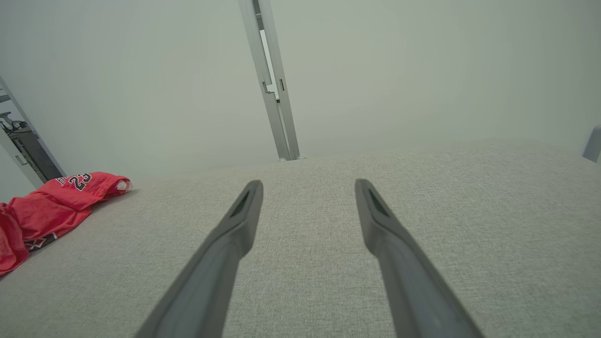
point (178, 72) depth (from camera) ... 28 inches
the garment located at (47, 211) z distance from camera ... 15 inches
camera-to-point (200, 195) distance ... 16 inches
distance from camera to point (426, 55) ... 24 inches
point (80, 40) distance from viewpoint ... 27 inches
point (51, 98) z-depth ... 32 inches
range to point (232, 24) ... 25 inches
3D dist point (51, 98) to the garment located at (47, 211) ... 28 inches
